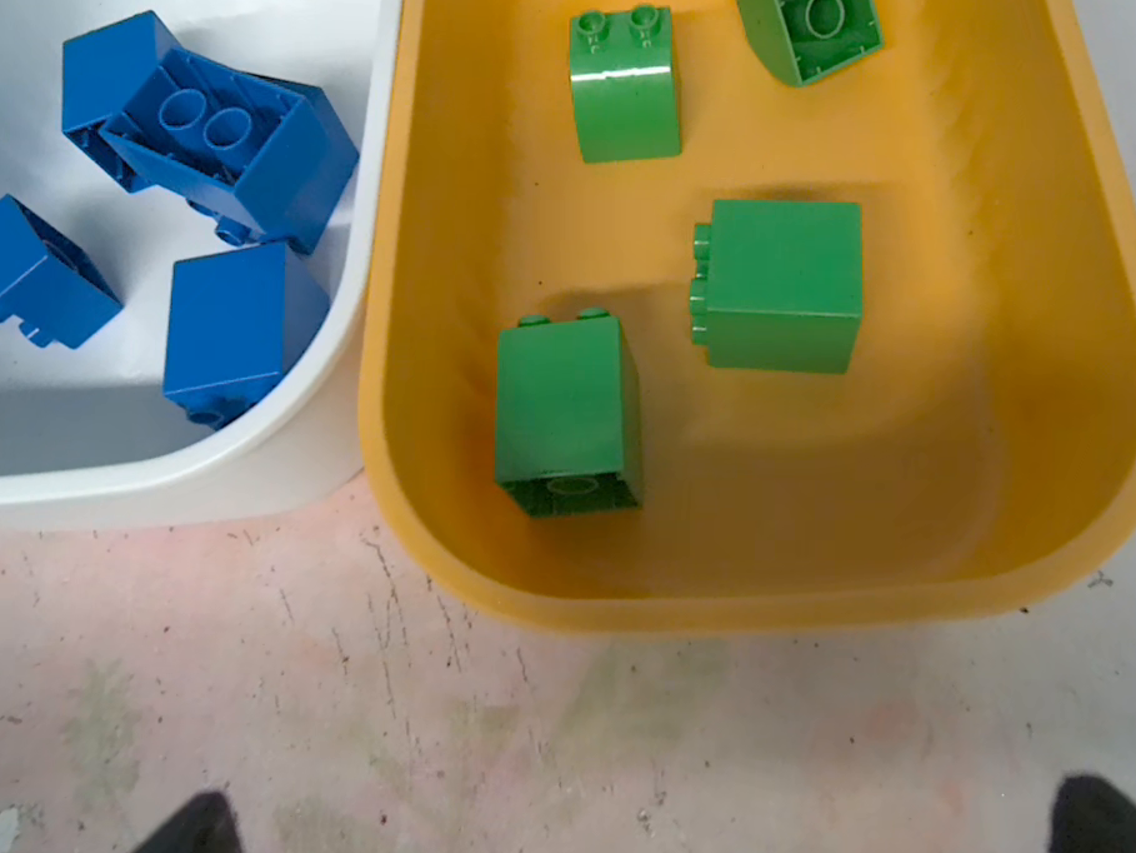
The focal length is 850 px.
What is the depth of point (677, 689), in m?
0.211
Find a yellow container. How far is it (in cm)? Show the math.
Position in the image: (1105, 181)
Opposite edges: (379, 205), (1120, 158)
Size in the image = sqrt((1120 - 379)^2 + (205 - 158)^2) = 742 px
Actual size ≈ 16.6 cm
Distance from the camera = focal length * actual size / size in the image = 850 * 16.6 / 742 = 19.0 cm
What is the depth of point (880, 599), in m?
0.150
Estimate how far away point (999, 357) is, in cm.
23.2
